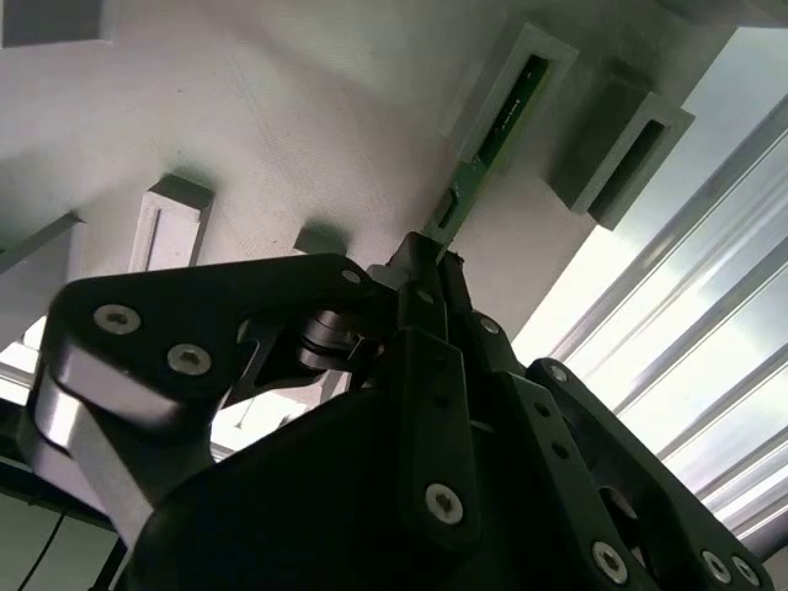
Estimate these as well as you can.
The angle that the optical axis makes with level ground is 57 deg.
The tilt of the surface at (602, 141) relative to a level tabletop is 85 deg.
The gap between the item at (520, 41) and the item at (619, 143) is 2.0cm.
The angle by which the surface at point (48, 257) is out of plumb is 4 deg.
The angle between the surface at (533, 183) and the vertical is 90 deg.
